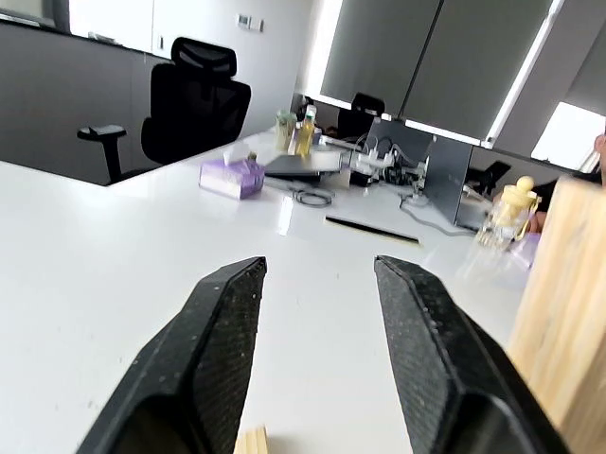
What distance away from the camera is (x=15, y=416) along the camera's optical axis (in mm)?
179

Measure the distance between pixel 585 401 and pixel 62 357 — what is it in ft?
1.042

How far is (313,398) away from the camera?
0.809 ft

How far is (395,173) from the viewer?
43.56 inches

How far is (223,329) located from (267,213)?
0.521 meters

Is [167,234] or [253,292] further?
[167,234]

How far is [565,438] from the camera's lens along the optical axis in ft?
0.343

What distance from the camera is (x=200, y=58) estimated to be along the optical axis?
1.424 metres

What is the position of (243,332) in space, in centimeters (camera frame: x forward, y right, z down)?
(7.8, -1.9, 2.3)

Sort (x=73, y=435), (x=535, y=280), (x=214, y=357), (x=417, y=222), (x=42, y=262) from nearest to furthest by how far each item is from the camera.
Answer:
(x=214, y=357)
(x=535, y=280)
(x=73, y=435)
(x=42, y=262)
(x=417, y=222)

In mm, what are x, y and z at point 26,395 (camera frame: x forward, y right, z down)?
(192, -196, 102)

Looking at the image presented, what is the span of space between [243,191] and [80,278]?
0.354 metres

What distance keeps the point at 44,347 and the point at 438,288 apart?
0.297 m

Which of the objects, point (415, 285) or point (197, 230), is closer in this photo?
point (415, 285)

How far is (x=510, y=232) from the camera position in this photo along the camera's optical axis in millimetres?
699

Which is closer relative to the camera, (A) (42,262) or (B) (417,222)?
(A) (42,262)

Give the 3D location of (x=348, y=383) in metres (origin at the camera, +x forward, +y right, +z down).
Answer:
(0.269, 0.033, 0.129)

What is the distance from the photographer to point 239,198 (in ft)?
1.962

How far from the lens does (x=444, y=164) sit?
910 millimetres

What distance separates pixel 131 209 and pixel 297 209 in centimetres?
31.2

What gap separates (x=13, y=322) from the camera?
9.28 inches

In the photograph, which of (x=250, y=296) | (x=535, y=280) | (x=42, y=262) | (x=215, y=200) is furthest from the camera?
(x=215, y=200)

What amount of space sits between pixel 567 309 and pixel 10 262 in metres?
0.443
